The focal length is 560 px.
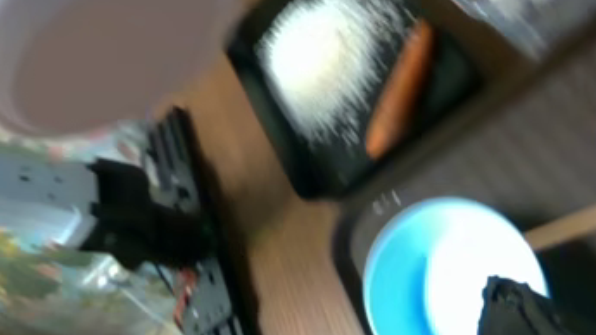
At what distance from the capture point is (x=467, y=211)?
0.405 m

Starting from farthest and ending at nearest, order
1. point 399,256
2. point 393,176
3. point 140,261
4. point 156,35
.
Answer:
point 140,261 > point 393,176 > point 399,256 > point 156,35

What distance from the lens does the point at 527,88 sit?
452mm

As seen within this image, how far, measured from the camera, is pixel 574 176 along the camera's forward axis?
0.416m

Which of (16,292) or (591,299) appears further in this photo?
(16,292)

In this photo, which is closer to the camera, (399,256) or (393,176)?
(399,256)

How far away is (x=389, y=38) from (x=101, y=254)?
1.124 feet

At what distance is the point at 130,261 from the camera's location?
533mm

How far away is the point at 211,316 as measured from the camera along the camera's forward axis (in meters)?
0.556

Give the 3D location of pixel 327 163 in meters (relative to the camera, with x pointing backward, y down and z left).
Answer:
(-0.554, -0.005, -0.026)

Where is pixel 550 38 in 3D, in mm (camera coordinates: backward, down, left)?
(-436, -94, -179)

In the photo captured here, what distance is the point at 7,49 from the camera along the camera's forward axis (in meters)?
0.088

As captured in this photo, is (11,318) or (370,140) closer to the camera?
(370,140)

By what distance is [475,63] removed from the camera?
48.4 cm

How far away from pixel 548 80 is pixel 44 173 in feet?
1.339

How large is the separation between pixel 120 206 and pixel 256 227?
0.491ft

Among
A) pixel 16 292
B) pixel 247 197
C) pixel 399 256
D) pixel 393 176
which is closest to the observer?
pixel 399 256

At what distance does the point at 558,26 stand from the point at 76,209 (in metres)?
0.400

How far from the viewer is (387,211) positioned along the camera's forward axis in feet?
1.627

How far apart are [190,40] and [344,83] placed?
461 millimetres

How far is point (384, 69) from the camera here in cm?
54.2

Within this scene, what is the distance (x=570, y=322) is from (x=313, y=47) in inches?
21.57

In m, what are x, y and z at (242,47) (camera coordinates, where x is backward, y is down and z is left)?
(-0.677, -0.146, 0.068)
